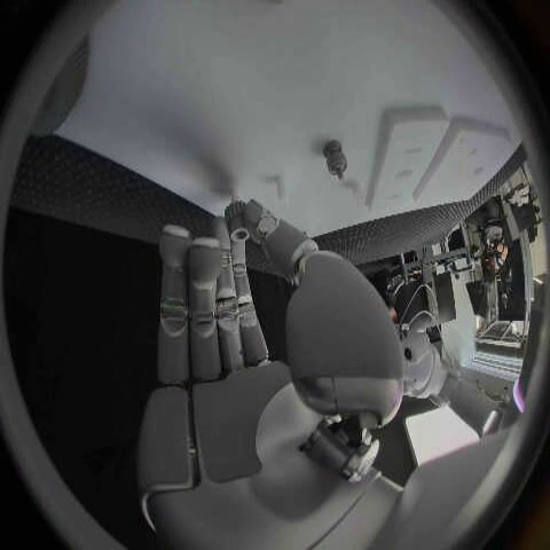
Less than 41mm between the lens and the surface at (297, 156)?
No.

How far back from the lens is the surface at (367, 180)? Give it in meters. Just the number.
0.121

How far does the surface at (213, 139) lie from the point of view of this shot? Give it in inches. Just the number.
3.0

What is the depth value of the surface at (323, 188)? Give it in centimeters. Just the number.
13.3

